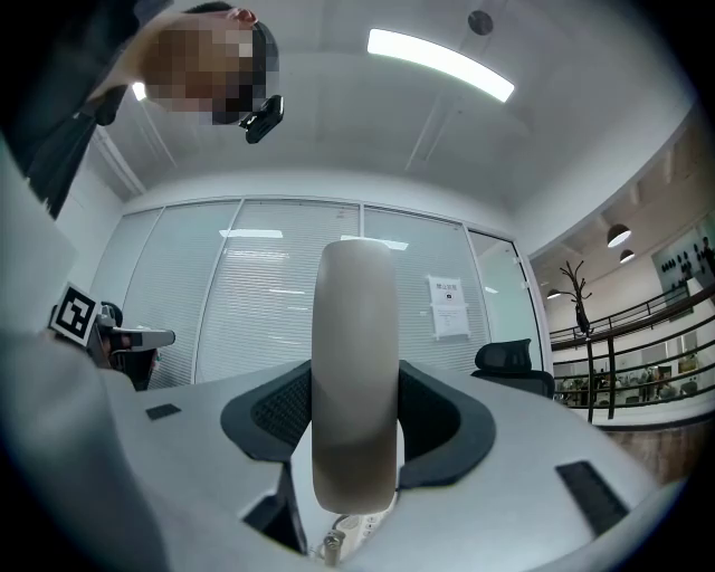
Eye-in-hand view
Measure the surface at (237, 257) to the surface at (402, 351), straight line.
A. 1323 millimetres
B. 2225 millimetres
A. 1323 millimetres
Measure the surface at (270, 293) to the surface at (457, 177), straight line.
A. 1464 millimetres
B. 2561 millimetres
B. 2561 millimetres
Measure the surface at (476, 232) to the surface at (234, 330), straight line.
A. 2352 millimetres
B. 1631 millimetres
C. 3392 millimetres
A. 2352 millimetres
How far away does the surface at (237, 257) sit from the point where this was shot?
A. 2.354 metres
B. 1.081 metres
B. 1.081 metres
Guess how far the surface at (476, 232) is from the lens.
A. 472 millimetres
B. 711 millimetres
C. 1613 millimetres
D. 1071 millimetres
C. 1613 millimetres
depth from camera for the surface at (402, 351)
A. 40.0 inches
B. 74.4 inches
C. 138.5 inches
A. 40.0 inches
